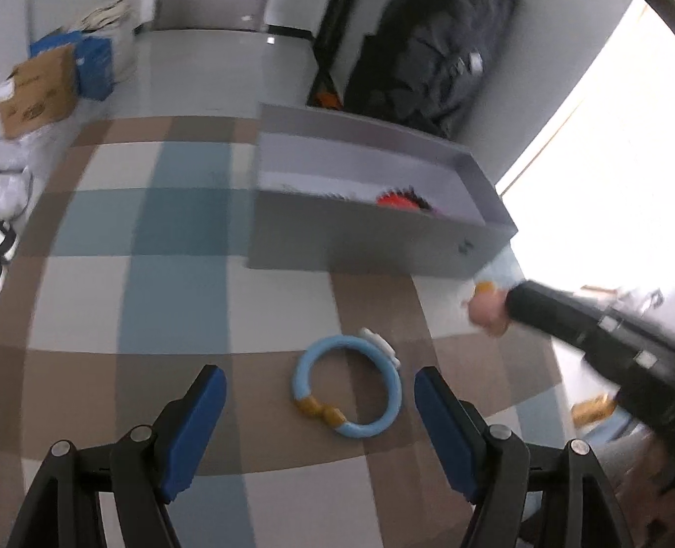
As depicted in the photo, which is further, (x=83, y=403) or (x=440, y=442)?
(x=83, y=403)

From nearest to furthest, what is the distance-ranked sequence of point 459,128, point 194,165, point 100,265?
point 100,265 → point 194,165 → point 459,128

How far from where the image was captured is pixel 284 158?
0.222 metres

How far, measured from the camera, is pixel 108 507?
0.259ft

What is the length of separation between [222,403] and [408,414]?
10.8 centimetres

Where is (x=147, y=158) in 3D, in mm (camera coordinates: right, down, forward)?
(-151, -97, 201)

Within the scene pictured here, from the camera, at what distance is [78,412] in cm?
9.8

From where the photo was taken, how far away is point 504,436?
6.7cm

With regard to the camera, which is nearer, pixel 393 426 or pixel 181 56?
pixel 393 426

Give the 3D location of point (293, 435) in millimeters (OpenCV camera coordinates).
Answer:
(-21, 79, 134)

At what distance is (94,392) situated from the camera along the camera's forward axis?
0.354ft

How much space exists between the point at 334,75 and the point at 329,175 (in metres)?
1.247

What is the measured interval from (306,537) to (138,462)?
0.334 ft

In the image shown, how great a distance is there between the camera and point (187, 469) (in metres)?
0.063

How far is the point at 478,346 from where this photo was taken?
20.3 centimetres

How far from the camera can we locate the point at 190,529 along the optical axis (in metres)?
0.090

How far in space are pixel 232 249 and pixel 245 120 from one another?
163 mm
